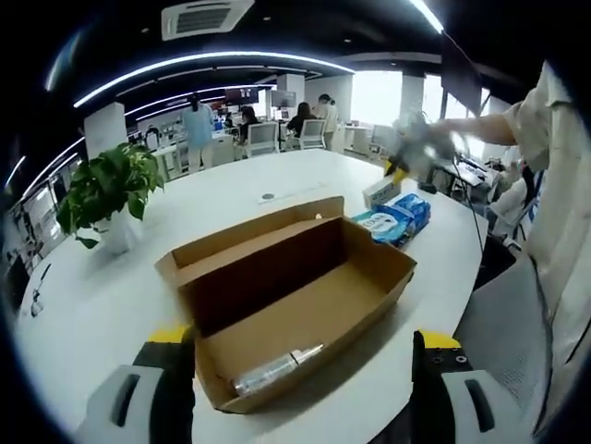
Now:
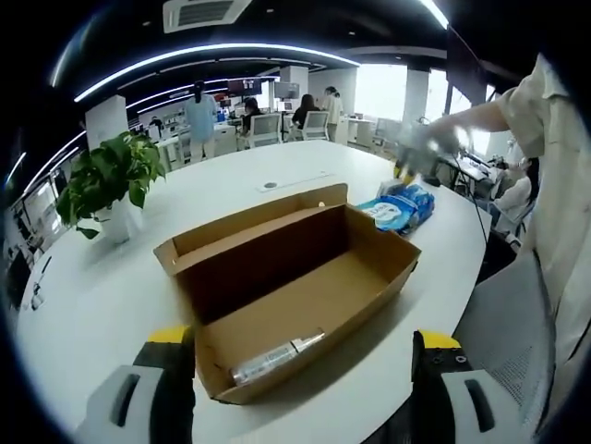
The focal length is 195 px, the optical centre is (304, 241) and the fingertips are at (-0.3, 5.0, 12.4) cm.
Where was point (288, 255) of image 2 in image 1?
[287, 268]
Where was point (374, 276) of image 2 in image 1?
[372, 286]
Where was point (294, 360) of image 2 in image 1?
[294, 371]
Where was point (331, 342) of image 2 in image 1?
[330, 353]
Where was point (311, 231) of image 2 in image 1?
[309, 244]
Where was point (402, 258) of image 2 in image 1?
[398, 270]
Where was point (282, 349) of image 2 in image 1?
[282, 360]
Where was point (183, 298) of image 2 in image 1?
[183, 311]
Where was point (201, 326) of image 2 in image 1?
[202, 338]
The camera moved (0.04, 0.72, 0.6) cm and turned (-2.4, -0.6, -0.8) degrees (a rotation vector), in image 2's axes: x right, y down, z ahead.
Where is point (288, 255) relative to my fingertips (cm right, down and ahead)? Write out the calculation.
Same point in image 1: (287, 268)
Lens distortion: small
With the camera's turn undone = (287, 268) rotated by (2.4, 0.6, 0.8) degrees = (289, 259)
Disparity in y = 259 − 255 = 4 px, too small to triangulate
Depth by eye ≈ 29.8 cm
Right of the camera = (x − centre x) × depth ÷ focal length = (288 − 304) × 29.8 ÷ 195 = -2.4 cm
Down from the camera = (y − centre y) × depth ÷ focal length = (255 − 241) × 29.8 ÷ 195 = 2.1 cm
From the fingertips = (right, down, depth) − fingertips = (-2.4, 2.1, 29.8) − (-0.3, 5.0, 12.4) = (-2.1, -2.9, 17.4) cm
Between the fingers? no
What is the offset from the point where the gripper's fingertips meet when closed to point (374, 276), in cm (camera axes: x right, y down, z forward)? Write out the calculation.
Same point in image 1: (372, 286)
Lens distortion: small
With the camera's turn undone = (372, 286) rotated by (2.4, 0.6, 0.8) degrees = (373, 279)
Disparity in y = 279 − 276 = 3 px, too small to triangulate
Depth by eye ≈ 31.2 cm
Right of the camera ≈ 11.8 cm
Down from the camera ≈ 5.8 cm
From the fingertips = (right, down, depth) − fingertips = (11.8, 5.8, 31.2) − (-0.3, 5.0, 12.4) = (12.1, 0.8, 18.8) cm
Between the fingers? no
